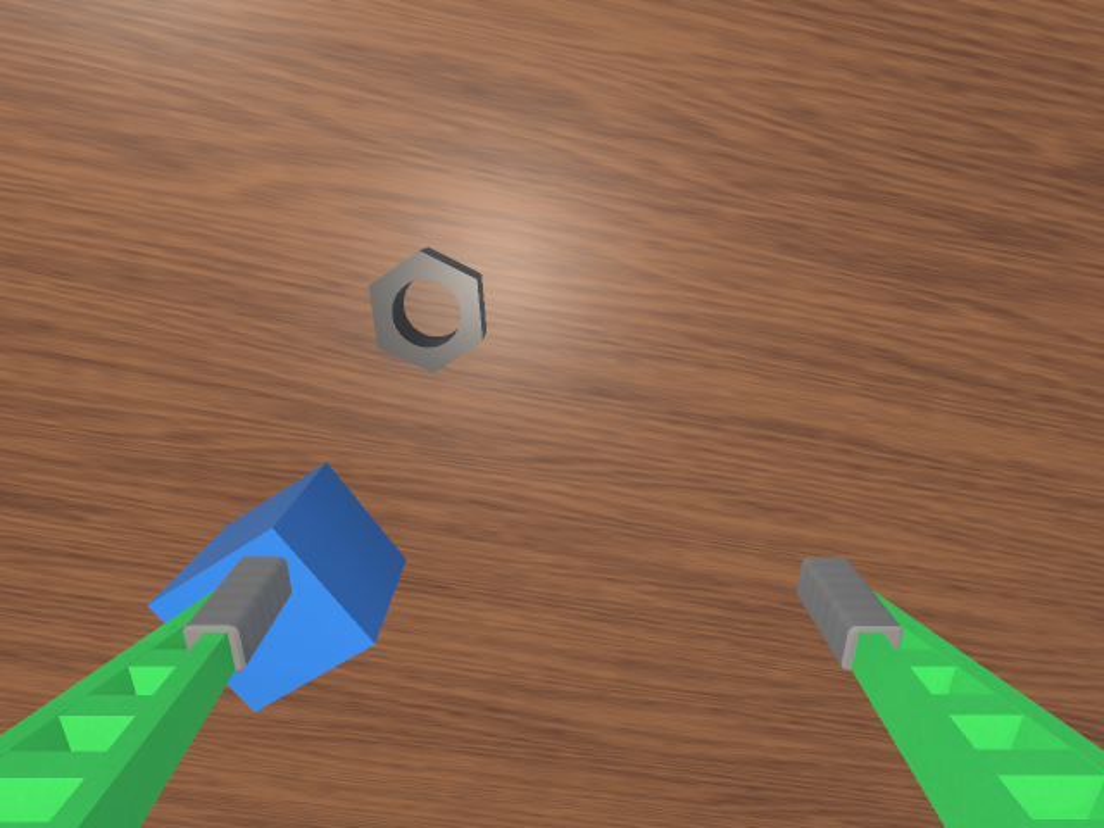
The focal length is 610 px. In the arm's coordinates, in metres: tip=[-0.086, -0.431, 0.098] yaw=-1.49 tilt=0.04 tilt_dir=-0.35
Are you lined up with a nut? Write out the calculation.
Nut: at (406, 333)
Where the gripper would land: (542, 446)
Offset right in the picture ~ -0.034 m
Offset up in the picture ~ 0.034 m
Picture right, in the arm's axes = (cos(yaw), sin(yaw)) = (cos(-1.49), sin(-1.49)) = (0.081, -0.997)
Picture up, in the arm's axes = (-sin(yaw), cos(yaw)) = (0.997, 0.081)
Move = offset right * picture right + offset up * picture up = -0.034 * (0.081, -0.997) + 0.034 * (0.997, 0.081) = (0.031, 0.037) m
New position = tip + move = (-0.086, -0.431) + (0.031, 0.037) = (-0.055, -0.394) m
Length of the move = sqrt(0.031**2 + 0.037**2) = 0.048 m
Lined up (within 0.02 m)? 0.048 >= 0.02, so no
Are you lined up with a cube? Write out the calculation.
Cube: at (325, 582)
Where the gripper would land: (542, 446)
Offset right in the picture ~ -0.051 m
Offset up in the picture ~ -0.020 m
Picture right, in the arm's axes = (cos(yaw), sin(yaw)) = (cos(-1.49), sin(-1.49)) = (0.081, -0.997)
Picture up, in the arm's axes = (-sin(yaw), cos(yaw)) = (0.997, 0.081)
Move = offset right * picture right + offset up * picture up = -0.051 * (0.081, -0.997) + (-0.020) * (0.997, 0.081) = (-0.024, 0.049) m
New position = tip + move = (-0.086, -0.431) + (-0.024, 0.049) = (-0.110, -0.382) m
Length of the move = sqrt((-0.024)**2 + 0.049**2) = 0.055 m
Lined up (within 0.02 m)? 0.055 >= 0.02, so no
